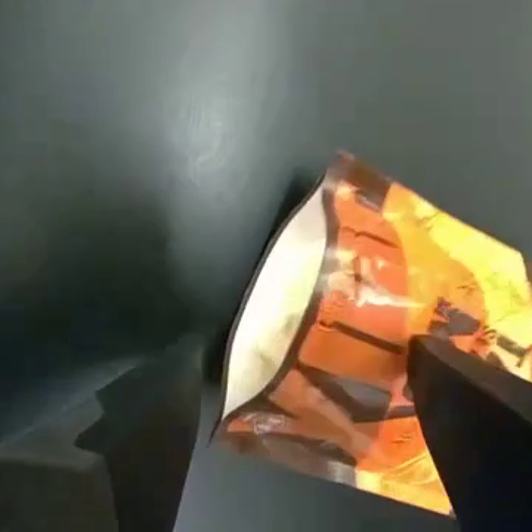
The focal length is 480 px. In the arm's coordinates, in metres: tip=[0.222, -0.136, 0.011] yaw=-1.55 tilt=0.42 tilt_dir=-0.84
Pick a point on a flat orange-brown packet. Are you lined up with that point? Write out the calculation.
Flat orange-brown packet: pixel (364, 318)
Going straight down, the gripper lands at: (308, 354)
Gap right in the picture ≈ 0.009 m
Gap up in the picture ≈ 0.009 m
Picture right, in the arm's axes = (cos(yaw), sin(yaw)) = (cos(-1.55), sin(-1.55)) = (0.021, -1.000)
Picture up, in the arm's axes = (-sin(yaw), cos(yaw)) = (1.000, 0.021)
Move = gap right × picture right + gap up × picture up = 0.009 × (0.021, -1.000) + 0.009 × (1.000, 0.021) = (0.009, -0.009) m
Goal = tip + move = (0.222, -0.136) + (0.009, -0.009) = (0.231, -0.145) m
Length of the move = √(0.009² + (-0.009)²) = 0.013 m
Lined up (within 0.02 m)? 0.013 < 0.02, so yes
